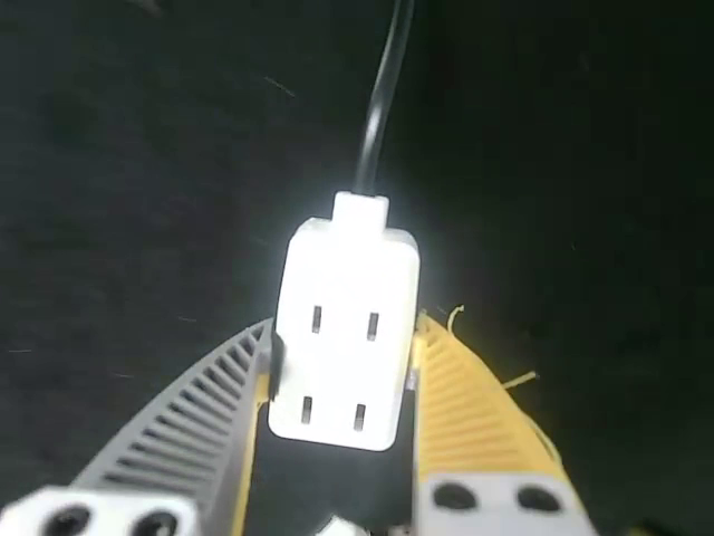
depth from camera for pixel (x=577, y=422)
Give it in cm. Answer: It's about 20.5 cm away.
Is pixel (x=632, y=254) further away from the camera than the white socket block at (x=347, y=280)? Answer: Yes.
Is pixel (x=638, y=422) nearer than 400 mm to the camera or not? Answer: Yes.
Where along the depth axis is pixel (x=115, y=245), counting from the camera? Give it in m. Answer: Its depth is about 0.161 m.
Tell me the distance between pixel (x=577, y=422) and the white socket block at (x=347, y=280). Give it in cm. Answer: I get 14.0 cm.
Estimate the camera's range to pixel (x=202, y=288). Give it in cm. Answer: Depth: 17.0 cm.
